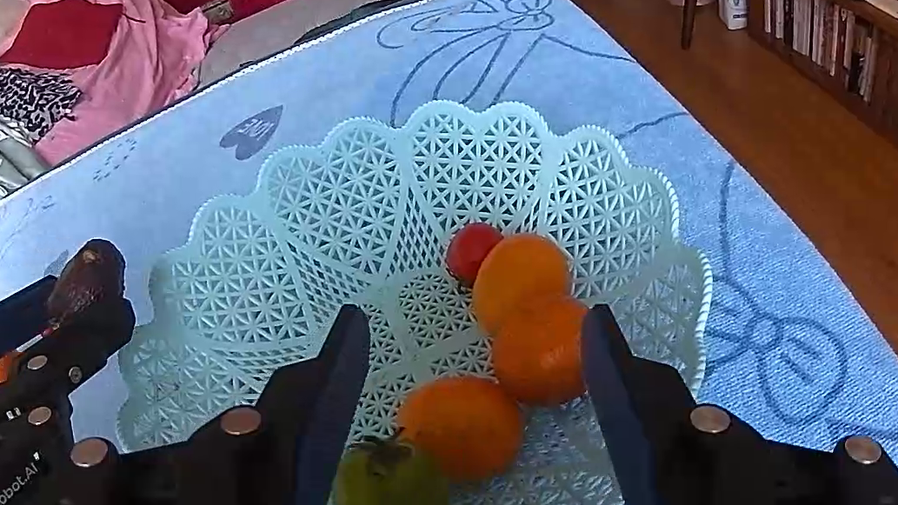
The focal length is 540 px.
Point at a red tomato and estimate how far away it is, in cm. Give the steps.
Position in the image: (468, 248)
Edges: (453, 275), (486, 224)
Size in pixels = √((486 − 453)² + (275 − 224)²) = 61 px
Real size ≈ 2.6 cm
Depth = focal length × real size ÷ size in pixels = 540 × 2.6 ÷ 61 = 23.0 cm
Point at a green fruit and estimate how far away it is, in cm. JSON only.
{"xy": [391, 488], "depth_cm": 12.9}
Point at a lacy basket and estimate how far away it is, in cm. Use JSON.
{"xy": [357, 216], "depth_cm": 26.2}
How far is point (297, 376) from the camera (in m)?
0.09
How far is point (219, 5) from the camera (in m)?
2.75
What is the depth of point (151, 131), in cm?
51.4
